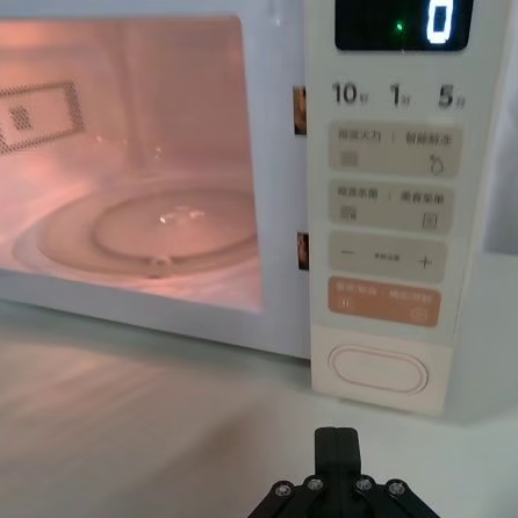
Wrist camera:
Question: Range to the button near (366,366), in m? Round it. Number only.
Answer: 0.27

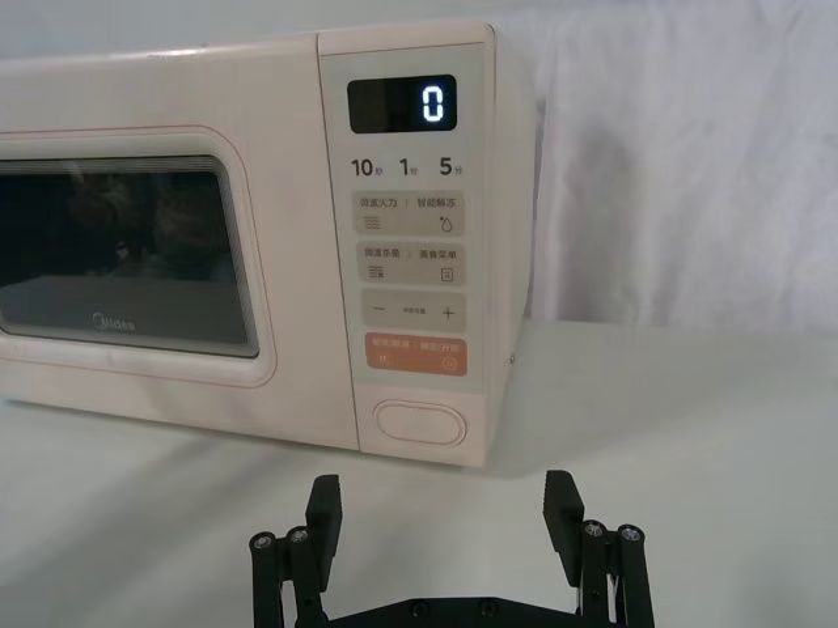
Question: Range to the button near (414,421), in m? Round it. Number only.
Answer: 0.31

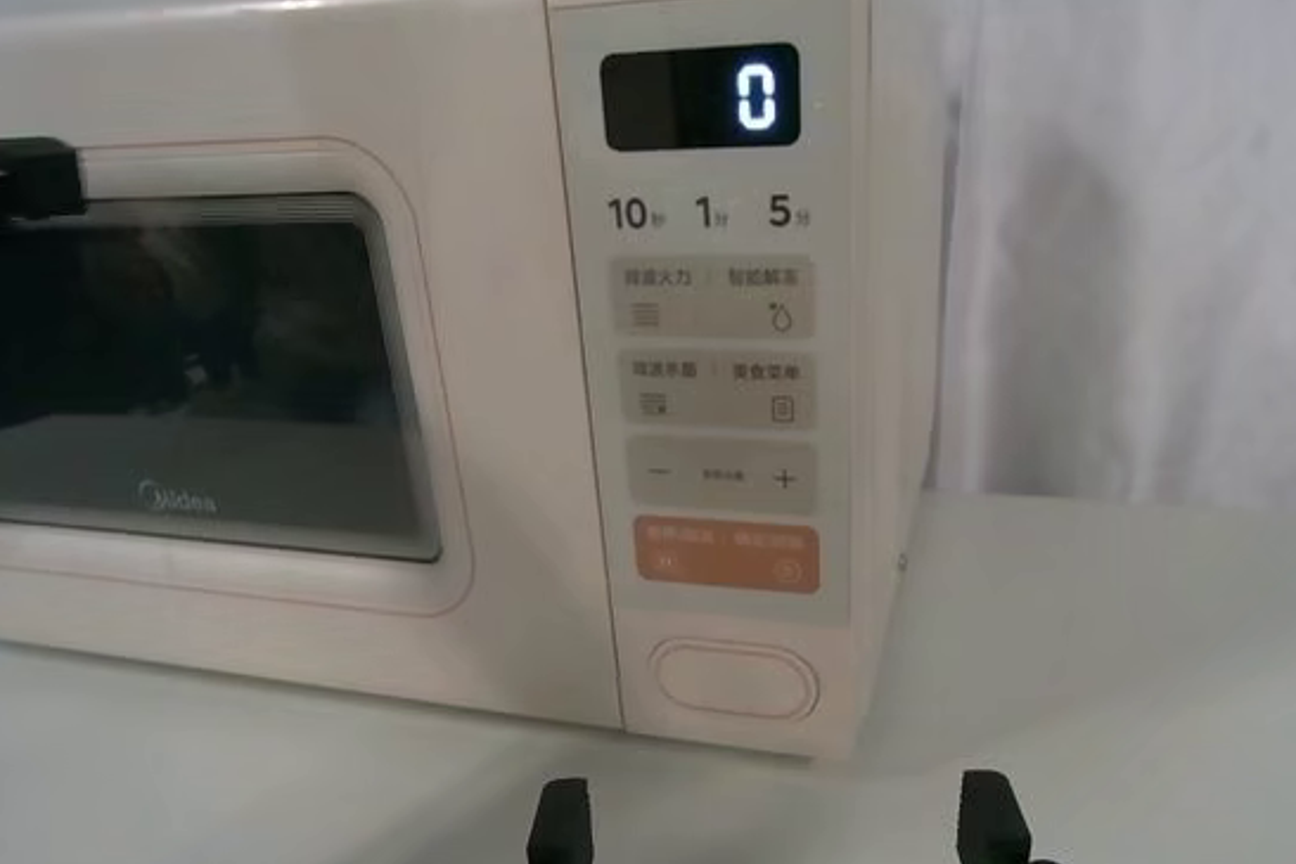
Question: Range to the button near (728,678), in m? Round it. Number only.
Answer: 0.31

